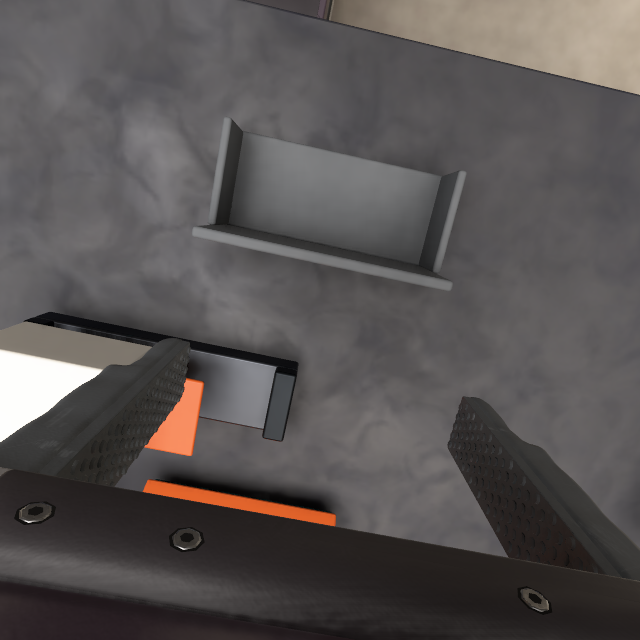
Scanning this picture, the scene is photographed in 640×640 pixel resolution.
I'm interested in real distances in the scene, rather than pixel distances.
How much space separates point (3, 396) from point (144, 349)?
0.073 meters

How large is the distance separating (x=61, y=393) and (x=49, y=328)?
0.058 m

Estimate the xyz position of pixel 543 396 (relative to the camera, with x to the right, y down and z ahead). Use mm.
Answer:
(165, 56, 332)

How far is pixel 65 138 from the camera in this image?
0.292 meters

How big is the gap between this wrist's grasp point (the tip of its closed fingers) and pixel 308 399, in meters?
0.152

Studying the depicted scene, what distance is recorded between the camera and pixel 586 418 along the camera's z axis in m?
0.335

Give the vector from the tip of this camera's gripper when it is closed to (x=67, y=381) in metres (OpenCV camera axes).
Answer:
(-0.130, 0.001, 0.047)

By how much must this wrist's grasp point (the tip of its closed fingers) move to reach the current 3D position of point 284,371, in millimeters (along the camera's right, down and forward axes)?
(-25, 3, 115)

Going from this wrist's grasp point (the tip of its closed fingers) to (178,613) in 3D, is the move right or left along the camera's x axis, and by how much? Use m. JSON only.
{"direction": "left", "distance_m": 0.017}

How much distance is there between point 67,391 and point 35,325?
0.213 ft

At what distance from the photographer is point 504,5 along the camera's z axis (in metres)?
1.027

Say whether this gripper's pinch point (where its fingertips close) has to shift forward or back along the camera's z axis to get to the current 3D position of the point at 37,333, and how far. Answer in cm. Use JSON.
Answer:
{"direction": "forward", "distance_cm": 7.5}

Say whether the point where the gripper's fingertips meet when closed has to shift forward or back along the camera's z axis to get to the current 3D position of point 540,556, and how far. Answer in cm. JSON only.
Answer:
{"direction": "back", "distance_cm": 7.0}

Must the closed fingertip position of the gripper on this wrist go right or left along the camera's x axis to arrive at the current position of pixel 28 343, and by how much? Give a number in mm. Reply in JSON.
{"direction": "left", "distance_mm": 158}

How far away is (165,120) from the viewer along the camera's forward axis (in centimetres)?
28.9

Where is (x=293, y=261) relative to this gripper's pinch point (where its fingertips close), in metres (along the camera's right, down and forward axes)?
(-0.019, -0.071, 0.126)

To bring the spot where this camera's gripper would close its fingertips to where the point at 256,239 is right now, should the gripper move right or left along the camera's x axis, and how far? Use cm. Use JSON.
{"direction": "left", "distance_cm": 3.4}

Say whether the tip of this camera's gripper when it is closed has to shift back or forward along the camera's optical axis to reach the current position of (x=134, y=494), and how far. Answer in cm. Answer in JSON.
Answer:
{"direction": "back", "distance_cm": 11.4}

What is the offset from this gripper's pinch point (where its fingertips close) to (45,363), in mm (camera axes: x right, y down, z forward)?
(-140, -9, 45)

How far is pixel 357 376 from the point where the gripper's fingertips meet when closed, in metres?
0.148
